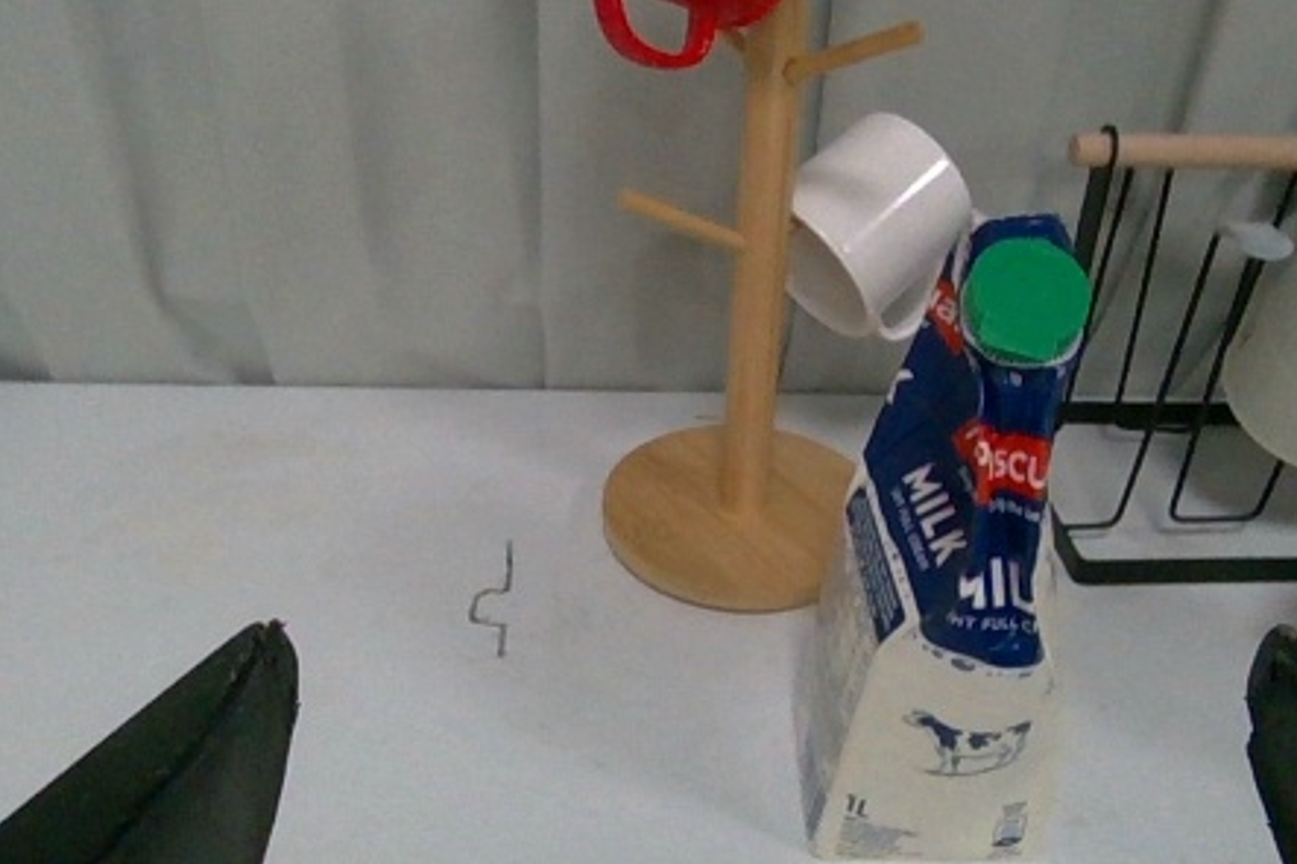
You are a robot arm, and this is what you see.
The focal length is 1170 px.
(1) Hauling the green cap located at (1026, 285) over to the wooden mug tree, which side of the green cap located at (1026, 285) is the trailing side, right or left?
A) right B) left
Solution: A) right
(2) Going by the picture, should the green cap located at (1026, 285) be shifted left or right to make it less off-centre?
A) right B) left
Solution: B) left
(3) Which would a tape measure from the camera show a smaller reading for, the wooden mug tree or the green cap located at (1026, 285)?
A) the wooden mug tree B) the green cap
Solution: B) the green cap
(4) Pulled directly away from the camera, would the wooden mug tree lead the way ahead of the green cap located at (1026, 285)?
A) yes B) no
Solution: A) yes
